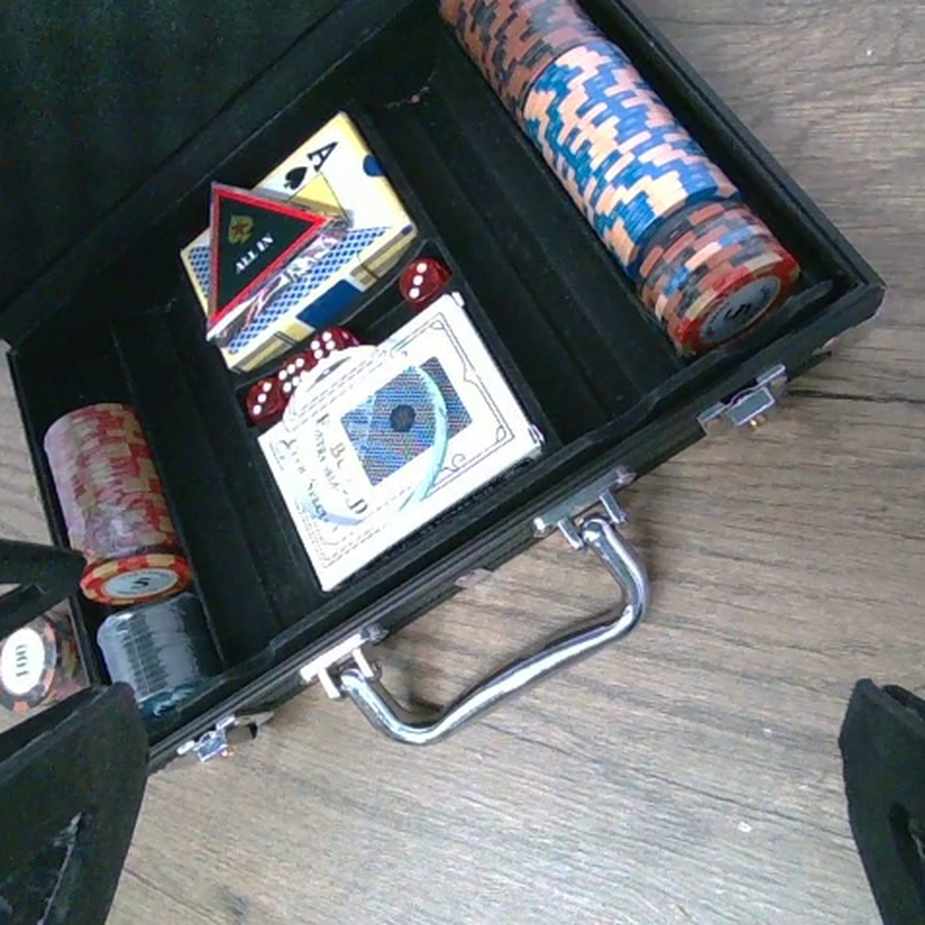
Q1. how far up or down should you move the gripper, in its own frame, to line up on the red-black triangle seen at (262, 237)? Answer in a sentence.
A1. It's 2.7cm up in the gripper's frame.

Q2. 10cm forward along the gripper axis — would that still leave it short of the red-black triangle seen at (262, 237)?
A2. Yes

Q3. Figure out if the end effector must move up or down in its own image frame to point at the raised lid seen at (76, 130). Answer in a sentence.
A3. Move up in the image.

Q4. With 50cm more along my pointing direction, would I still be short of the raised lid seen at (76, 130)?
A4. No

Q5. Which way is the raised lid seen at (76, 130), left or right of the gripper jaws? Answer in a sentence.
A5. That's left.

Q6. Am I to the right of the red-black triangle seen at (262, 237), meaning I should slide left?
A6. Yes

